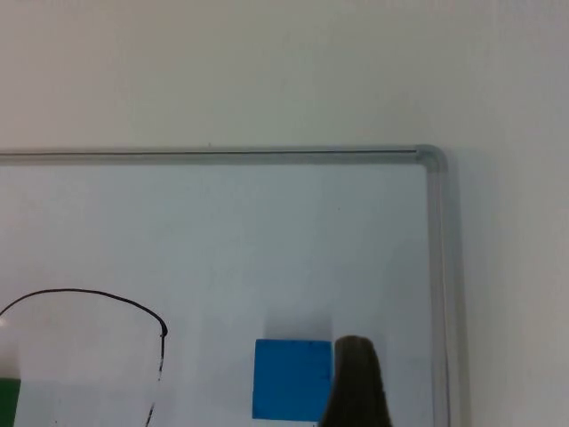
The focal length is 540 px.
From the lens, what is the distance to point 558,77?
0.458 meters

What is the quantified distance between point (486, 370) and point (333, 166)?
7.62 inches

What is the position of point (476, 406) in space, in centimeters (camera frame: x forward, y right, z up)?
(37.6, 13.3, -12.3)

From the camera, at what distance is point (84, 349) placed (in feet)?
1.389

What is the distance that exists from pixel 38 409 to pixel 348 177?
0.300 meters

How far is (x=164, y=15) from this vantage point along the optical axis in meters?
0.544

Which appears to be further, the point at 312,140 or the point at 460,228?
the point at 312,140

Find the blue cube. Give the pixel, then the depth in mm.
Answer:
[290, 378], 347 mm

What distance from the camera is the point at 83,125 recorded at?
1.660 ft

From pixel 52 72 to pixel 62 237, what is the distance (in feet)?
0.594

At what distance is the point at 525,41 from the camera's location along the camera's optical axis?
1.557 feet

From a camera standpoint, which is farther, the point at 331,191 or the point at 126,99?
the point at 126,99

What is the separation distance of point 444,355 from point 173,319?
0.204m

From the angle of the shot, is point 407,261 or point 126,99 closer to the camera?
point 407,261

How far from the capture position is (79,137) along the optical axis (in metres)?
0.502

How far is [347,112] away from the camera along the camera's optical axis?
0.472 metres

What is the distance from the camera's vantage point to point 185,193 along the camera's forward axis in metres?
0.460

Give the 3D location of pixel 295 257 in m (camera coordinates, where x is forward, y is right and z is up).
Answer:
(0.427, 0.010, -0.023)
